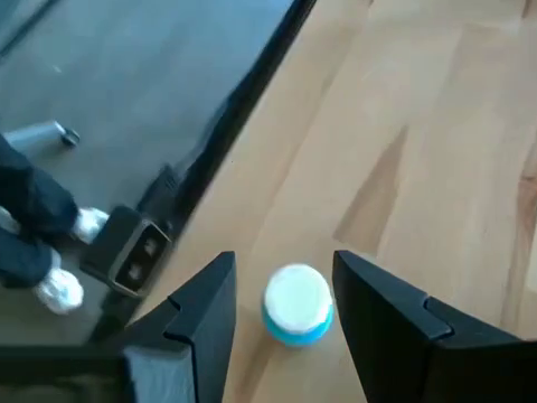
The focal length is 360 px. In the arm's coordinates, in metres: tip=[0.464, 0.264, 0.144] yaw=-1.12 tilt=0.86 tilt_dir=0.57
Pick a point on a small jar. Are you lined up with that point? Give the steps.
Small jar: pixel (299, 302)
Where the gripper would land if it went straight down: (297, 298)
Error right in the image ≈ 0.001 m
Error up in the image ≈ -0.002 m
Image right, in the arm's axes = (cos(yaw), sin(yaw)) = (cos(-1.12), sin(-1.12)) = (0.436, -0.900)
Image up, in the arm's axes = (-sin(yaw), cos(yaw)) = (0.900, 0.436)
Move = error right · image right + error up · image up = 0.001 · (0.436, -0.900) + (-0.002) · (0.900, 0.436) = (-0.001, -0.002) m
New position = tip + move = (0.464, 0.264) + (-0.001, -0.002) = (0.463, 0.262) m
Distance to move = √((-0.001)² + (-0.002)²) = 0.002 m
Lined up (within 0.02 m)? 0.002 < 0.02, so yes
